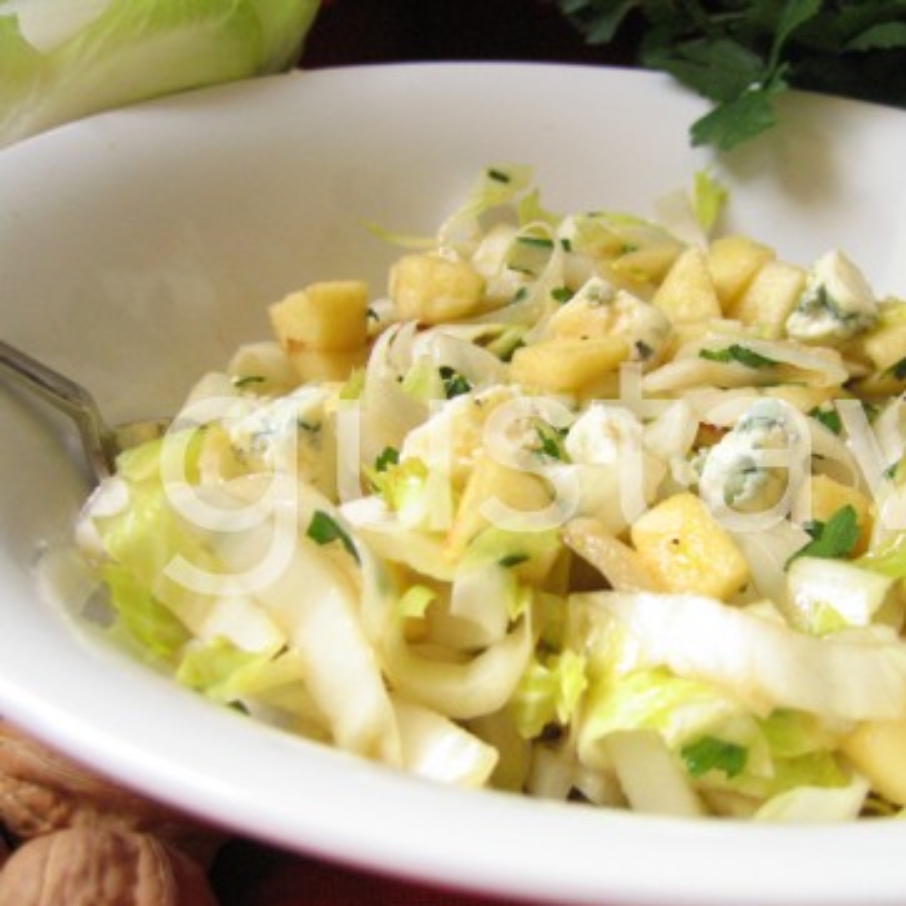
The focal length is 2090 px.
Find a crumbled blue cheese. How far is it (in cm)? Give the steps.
Position in the image: (290, 435)
Edge pixels: (230, 443), (333, 428)
Size in the image = √((333 - 230)² + (443 - 428)²) = 104 px
True size ≈ 1.9 cm
Distance = focal length · true size / size in the image = 2090 · 1.9 / 104 = 38.2 cm
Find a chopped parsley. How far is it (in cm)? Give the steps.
Position in the image: (737, 355)
Edge pixels: (700, 353), (774, 363)
Size in the image = √((774 - 700)² + (363 - 353)²) = 75 px
True size ≈ 1.4 cm
Distance = focal length · true size / size in the image = 2090 · 1.4 / 75 = 39.0 cm
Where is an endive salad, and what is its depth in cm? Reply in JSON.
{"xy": [667, 527], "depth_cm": 34.9}
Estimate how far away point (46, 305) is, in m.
0.394
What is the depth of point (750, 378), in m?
0.396
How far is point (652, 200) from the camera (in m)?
0.475
